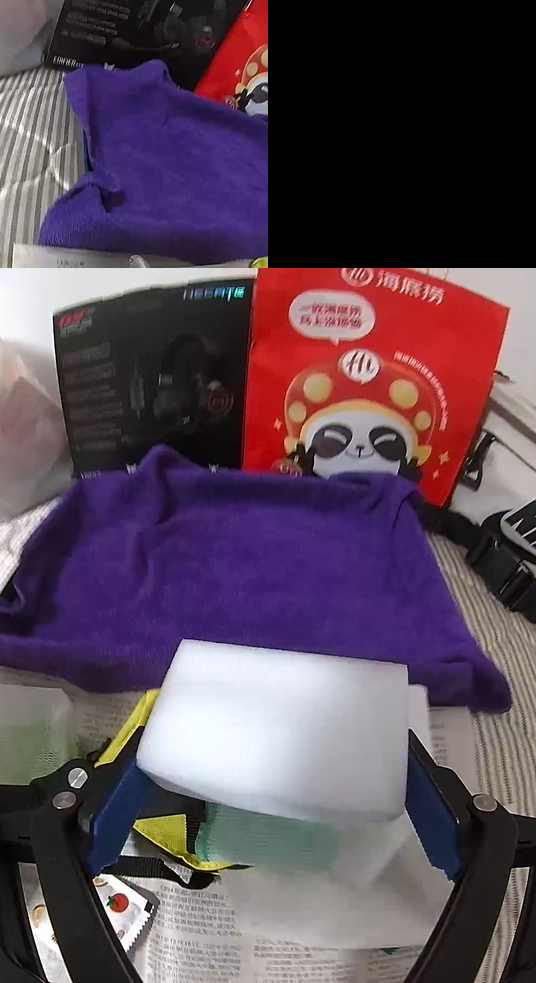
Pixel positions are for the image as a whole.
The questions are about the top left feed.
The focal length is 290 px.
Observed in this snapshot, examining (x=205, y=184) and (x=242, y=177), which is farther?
(x=242, y=177)

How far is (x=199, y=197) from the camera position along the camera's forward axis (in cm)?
25.3

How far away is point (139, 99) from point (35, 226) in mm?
187

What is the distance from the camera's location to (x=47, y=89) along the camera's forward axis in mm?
323

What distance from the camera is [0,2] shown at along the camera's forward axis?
23.3cm

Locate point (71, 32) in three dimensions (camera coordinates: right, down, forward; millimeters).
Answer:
(-76, -130, 335)

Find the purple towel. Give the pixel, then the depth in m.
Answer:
(182,168), 0.277 m

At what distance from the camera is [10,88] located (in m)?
0.303

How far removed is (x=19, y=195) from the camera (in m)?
0.195

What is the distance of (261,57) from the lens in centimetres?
36.9

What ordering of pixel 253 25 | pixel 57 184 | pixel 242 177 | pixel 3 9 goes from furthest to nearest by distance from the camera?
pixel 253 25 → pixel 242 177 → pixel 3 9 → pixel 57 184

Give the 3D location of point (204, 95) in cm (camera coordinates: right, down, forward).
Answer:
(9.9, -5.9, 40.4)

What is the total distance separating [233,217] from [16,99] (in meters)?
0.251

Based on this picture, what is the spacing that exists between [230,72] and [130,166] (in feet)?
0.732

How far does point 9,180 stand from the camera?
0.203 meters

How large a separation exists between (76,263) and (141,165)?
0.387ft

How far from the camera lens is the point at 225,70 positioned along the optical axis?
382 mm

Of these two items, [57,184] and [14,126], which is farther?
[14,126]
